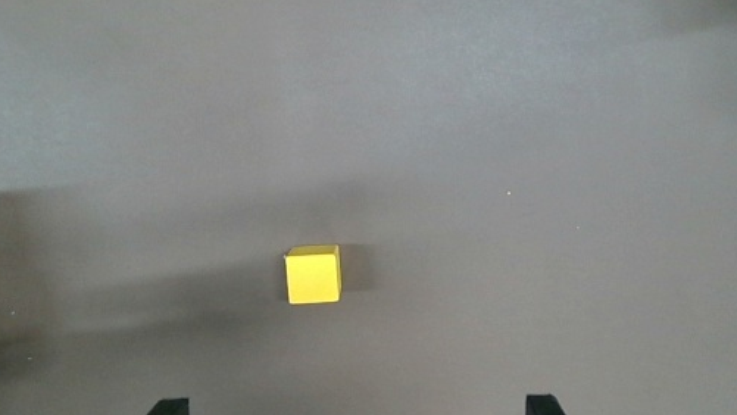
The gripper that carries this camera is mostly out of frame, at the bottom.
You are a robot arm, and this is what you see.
To bring the tool in line with the small yellow block at column 312, row 267, nudge it left.
The fingertips would draw level with the small yellow block at column 312, row 267 after a forward move of 39.4 centimeters.
